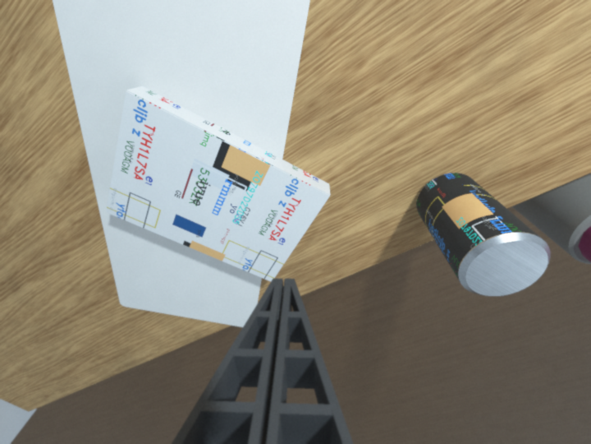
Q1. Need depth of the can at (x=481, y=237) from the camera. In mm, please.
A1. 215 millimeters.

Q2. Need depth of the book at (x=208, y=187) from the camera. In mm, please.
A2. 301 millimeters.

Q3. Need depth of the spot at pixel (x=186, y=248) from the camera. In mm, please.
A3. 386 millimeters.

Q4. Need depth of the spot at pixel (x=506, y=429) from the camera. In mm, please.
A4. 1916 millimeters.

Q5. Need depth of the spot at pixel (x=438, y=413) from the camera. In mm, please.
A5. 1852 millimeters.

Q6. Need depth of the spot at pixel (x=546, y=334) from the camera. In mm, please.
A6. 1377 millimeters.

